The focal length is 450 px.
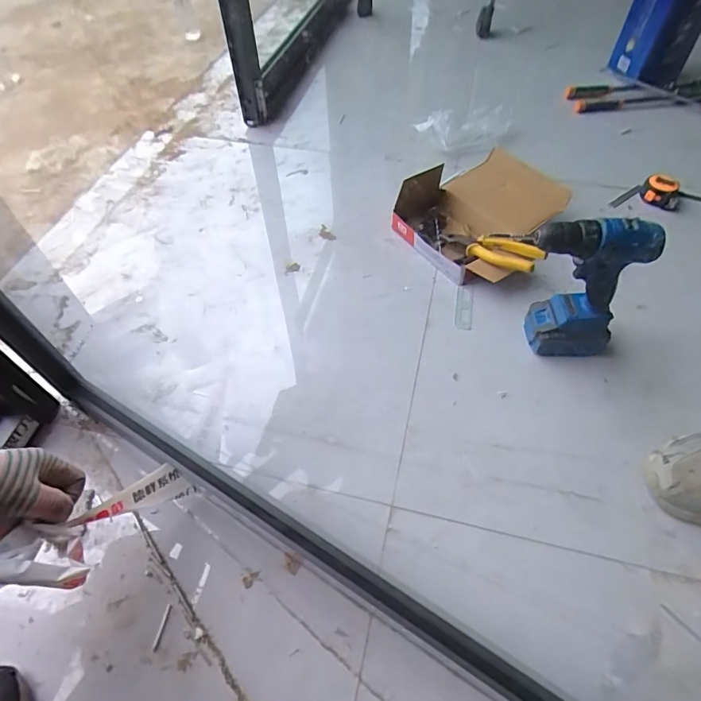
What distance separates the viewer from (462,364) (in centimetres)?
72.0

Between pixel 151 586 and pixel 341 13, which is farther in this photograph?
pixel 341 13

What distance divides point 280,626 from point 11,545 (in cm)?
28.8

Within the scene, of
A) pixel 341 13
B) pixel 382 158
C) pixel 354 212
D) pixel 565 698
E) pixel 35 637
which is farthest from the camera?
pixel 341 13

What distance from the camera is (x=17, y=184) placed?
1017 mm

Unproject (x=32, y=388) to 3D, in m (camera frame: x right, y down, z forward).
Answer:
(-0.457, 0.054, 0.639)

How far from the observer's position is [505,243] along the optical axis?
0.813 meters

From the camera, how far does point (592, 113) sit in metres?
1.169

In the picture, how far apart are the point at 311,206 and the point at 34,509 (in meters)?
0.743

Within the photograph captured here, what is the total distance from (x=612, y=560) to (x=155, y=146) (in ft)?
4.092

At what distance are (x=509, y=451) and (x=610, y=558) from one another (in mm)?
169

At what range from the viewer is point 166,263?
2.813 ft

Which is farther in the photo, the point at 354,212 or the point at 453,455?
the point at 354,212

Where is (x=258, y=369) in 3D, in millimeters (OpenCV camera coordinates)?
(-145, 31, 702)

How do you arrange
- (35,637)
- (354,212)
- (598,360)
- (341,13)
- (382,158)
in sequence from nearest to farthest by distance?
1. (35,637)
2. (598,360)
3. (354,212)
4. (382,158)
5. (341,13)

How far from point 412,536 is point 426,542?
1.9 centimetres

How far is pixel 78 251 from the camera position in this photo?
896mm

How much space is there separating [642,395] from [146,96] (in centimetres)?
136.1

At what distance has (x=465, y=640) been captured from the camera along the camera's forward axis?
1.433 ft

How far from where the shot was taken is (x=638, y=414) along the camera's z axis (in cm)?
67.3

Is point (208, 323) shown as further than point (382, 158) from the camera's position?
No

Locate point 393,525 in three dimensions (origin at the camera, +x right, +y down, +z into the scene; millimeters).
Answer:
(55, 226, 573)

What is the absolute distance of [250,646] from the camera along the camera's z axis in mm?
500
